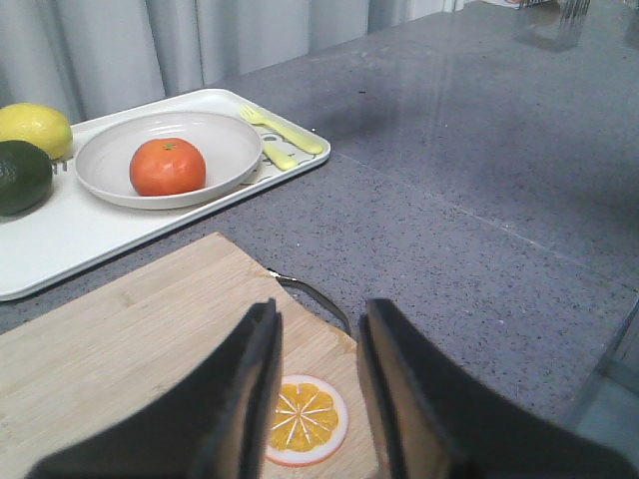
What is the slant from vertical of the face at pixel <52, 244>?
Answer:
~89 degrees
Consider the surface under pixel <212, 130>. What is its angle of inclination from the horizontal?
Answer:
~45 degrees
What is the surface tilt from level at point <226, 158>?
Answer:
~3 degrees
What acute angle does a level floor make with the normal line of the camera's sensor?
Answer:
~38 degrees
